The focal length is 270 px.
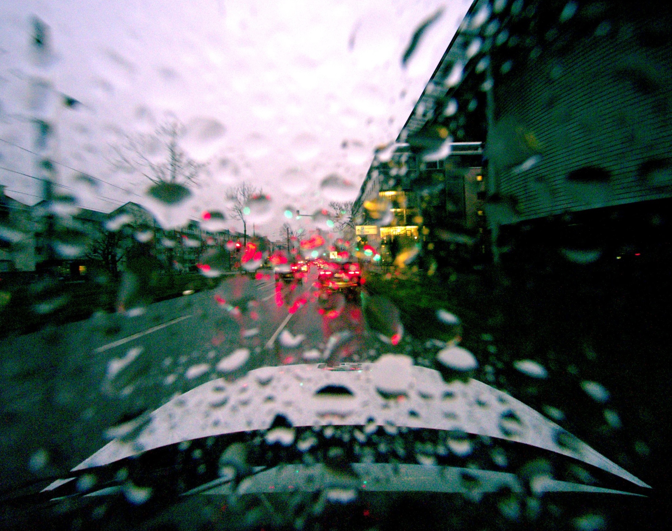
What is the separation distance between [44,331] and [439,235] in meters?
54.6

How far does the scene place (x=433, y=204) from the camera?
53.0m

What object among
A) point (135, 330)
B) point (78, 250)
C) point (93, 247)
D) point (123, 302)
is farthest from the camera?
point (78, 250)

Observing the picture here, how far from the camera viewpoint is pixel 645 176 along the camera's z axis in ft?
42.7

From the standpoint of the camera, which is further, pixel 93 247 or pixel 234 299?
pixel 93 247

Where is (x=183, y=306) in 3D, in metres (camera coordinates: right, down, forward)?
(-5.35, 1.41, 9.54)

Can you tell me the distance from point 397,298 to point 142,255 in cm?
7567

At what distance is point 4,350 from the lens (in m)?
4.96

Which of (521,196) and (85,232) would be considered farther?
(85,232)

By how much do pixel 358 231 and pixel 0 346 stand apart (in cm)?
2205

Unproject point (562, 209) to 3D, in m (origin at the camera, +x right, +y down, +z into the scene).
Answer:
(13.74, -3.37, 16.38)

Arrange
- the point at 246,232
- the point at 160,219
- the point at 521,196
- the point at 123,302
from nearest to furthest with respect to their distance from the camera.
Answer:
the point at 123,302 < the point at 521,196 < the point at 246,232 < the point at 160,219

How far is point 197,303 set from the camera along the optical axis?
33.7ft

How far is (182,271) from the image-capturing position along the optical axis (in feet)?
196

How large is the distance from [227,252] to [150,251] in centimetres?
2530

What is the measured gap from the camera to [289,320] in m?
7.06

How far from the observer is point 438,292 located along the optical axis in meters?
9.89

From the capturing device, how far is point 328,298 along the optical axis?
10.8m

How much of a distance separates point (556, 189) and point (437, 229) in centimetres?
3342

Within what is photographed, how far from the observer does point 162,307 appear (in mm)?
9116

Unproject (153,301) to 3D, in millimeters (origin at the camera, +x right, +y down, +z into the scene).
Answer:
(-7215, 1376, 10741)

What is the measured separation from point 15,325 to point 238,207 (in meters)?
23.5

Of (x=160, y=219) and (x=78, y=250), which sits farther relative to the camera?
(x=160, y=219)
